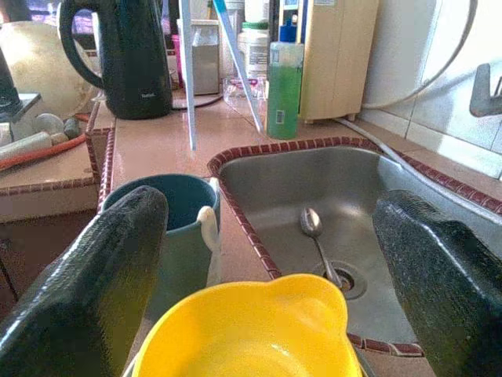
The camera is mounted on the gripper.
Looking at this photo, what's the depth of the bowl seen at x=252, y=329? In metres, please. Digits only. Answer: 0.191
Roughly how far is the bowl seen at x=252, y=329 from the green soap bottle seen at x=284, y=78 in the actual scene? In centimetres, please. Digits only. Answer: 45.7
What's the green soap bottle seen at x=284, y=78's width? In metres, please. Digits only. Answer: 0.058
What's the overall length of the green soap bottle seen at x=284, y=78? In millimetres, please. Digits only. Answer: 202
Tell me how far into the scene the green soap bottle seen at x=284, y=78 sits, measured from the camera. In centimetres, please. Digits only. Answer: 55.3
